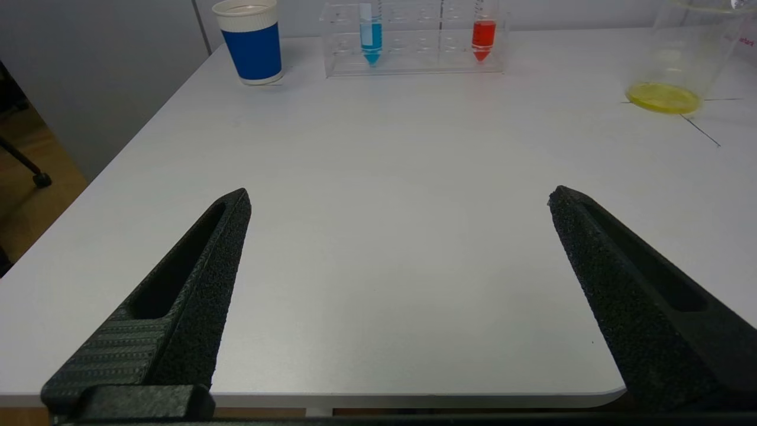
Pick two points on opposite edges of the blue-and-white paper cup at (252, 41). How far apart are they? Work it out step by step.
True span: about 6.4 cm
Endpoints: (227, 43), (279, 39)
Apparent span = sqrt((279 - 227)^2 + (43 - 39)^2) = 52 px
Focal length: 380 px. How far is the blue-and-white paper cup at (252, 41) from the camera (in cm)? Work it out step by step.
Distance = focal length * true span / apparent span = 380 * 6.4 / 52 = 46.8 cm
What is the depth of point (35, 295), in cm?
27.2
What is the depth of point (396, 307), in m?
0.25
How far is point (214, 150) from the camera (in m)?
0.40
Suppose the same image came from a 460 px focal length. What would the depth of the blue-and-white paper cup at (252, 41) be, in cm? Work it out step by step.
Distance = focal length * true span / apparent span = 460 * 6.4 / 52 = 56.6 cm
